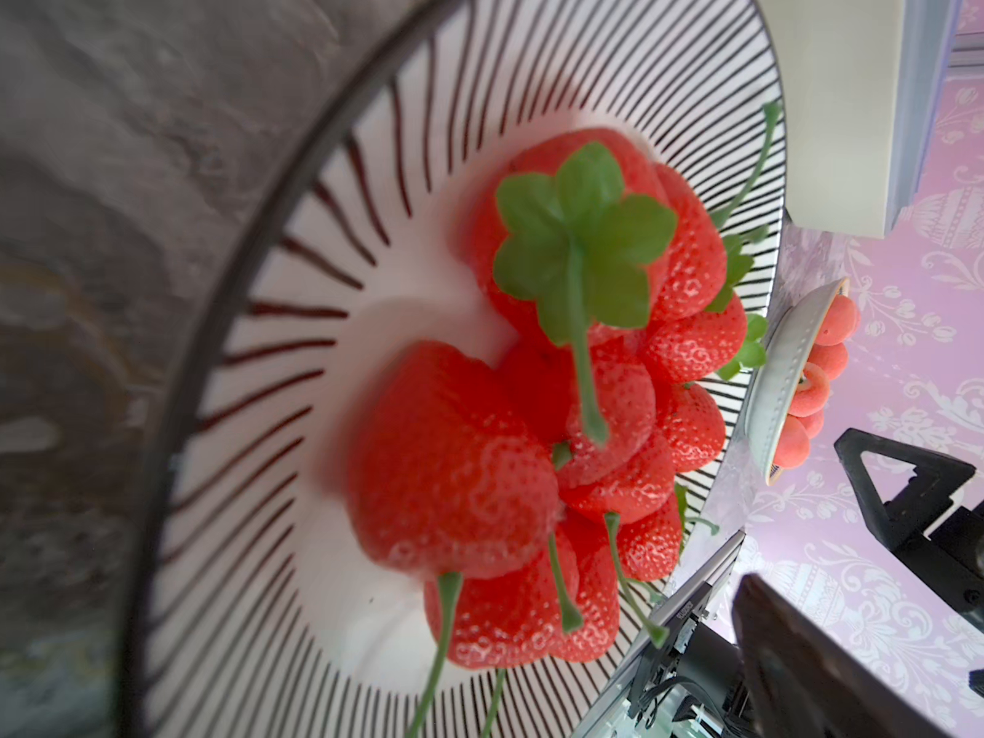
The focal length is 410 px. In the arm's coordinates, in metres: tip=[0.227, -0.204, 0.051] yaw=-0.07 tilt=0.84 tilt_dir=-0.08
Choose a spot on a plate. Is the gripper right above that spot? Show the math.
Plate: pixel (277, 636)
Going straight down, the gripper lands at: (514, 579)
Offset right in the picture ≈ -0.043 m
Offset up in the picture ≈ 0.012 m, ignoring height (the point only appears below the landing spot because of the viewpoint)
Picture right, in the arm's axes = (cos(yaw), sin(yaw)) = (cos(-0.07), sin(-0.07)) = (0.998, -0.070)
Picture up, in the arm's axes = (-sin(yaw), cos(yaw)) = (0.070, 0.998)
Move = offset right × picture right + offset up × picture up = -0.043 × (0.998, -0.070) + 0.012 × (0.070, 0.998) = (-0.042, 0.015) m
Goal = tip + move = (0.227, -0.204) + (-0.042, 0.015) = (0.185, -0.189) m
Distance to move = √((-0.042)² + 0.015²) = 0.045 m
Lined up (within 0.02 m)? 0.045 ≥ 0.02, so no
